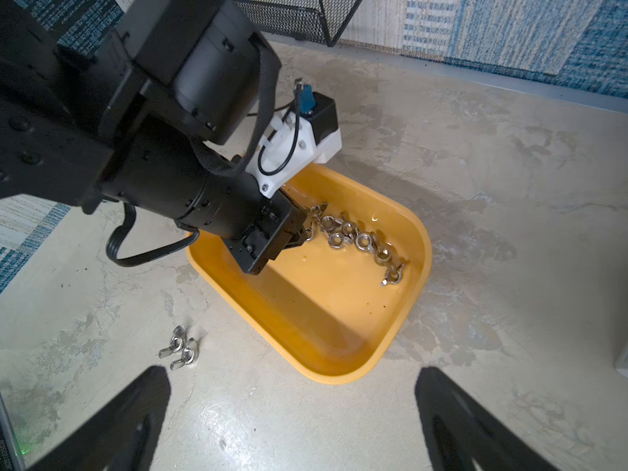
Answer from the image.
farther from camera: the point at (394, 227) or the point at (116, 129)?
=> point at (394, 227)
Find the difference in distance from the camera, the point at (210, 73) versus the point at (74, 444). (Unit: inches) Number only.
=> 2.6
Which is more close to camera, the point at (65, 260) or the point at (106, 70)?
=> point at (106, 70)
